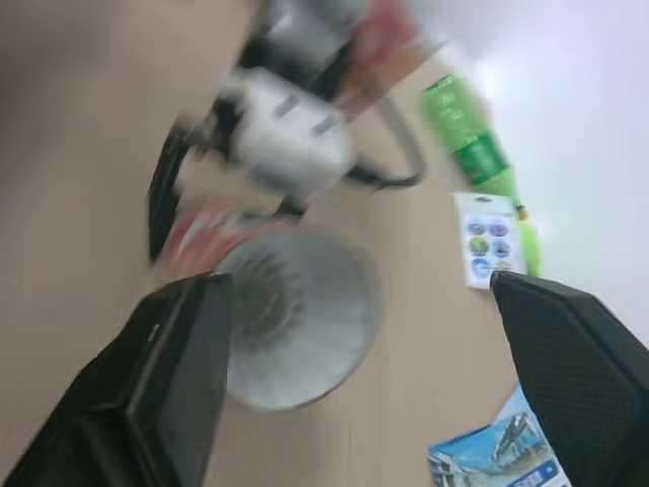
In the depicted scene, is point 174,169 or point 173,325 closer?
point 173,325

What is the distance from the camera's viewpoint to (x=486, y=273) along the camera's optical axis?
48.8 centimetres

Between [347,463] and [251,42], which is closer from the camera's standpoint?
[251,42]

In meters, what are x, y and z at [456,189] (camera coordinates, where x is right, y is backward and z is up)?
(0.177, -0.547, 0.078)

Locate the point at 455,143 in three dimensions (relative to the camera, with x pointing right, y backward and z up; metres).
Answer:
(0.180, -0.559, 0.144)

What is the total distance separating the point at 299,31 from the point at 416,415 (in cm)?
30.5

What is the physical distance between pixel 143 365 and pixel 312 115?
143 millimetres

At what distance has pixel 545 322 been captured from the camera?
0.259 feet

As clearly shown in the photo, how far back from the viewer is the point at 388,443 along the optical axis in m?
0.311

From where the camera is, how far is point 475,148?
54.7 cm

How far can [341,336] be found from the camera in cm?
14.9

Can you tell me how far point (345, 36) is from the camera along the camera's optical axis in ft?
0.693

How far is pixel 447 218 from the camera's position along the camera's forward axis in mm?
502

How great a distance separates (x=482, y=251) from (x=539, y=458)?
0.233 m

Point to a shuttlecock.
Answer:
(295, 315)

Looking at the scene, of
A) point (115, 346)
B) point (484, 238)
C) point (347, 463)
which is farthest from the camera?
point (484, 238)

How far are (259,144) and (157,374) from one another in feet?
0.373

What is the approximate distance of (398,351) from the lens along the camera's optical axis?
1.171 feet
